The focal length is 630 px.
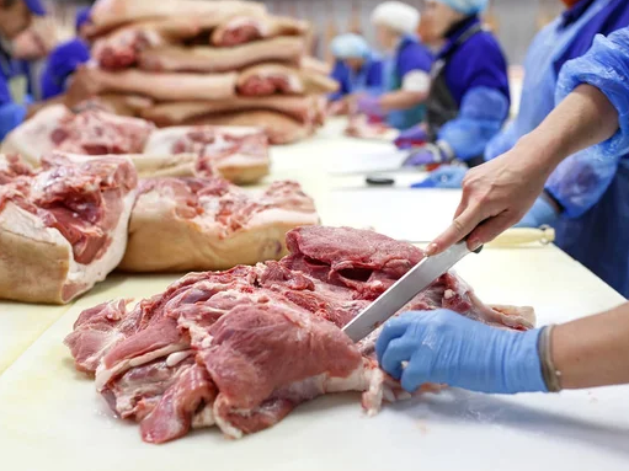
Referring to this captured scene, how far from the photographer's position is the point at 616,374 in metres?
1.17

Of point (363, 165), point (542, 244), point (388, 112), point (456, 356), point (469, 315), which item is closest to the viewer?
point (456, 356)

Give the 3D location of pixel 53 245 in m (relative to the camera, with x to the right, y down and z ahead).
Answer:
(-0.77, 0.03, 1.86)

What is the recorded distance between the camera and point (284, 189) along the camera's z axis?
2.43 meters

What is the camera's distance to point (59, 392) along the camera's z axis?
1420 millimetres

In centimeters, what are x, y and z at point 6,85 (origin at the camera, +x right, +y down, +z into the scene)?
(-231, -113, 469)

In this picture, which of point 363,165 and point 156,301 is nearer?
point 156,301

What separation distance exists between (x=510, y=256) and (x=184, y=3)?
379 centimetres

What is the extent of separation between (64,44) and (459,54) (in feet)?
14.2

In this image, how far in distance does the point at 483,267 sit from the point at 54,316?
4.63 ft

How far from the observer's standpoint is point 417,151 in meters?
4.19

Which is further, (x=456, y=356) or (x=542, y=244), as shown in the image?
(x=542, y=244)

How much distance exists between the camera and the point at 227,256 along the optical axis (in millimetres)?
2171

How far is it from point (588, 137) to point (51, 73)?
6399mm

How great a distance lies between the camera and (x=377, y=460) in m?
1.18

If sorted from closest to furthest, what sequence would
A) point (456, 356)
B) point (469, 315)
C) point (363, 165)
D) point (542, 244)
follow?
point (456, 356) → point (469, 315) → point (542, 244) → point (363, 165)

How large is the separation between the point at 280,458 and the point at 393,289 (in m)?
0.49

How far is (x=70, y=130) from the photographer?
3.35 metres

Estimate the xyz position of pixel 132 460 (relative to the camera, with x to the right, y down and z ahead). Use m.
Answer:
(-0.34, 0.42, 1.18)

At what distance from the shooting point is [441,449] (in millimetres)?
1213

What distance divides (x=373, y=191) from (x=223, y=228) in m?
1.30

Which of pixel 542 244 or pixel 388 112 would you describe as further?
pixel 388 112

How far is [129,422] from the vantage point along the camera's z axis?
4.28 feet
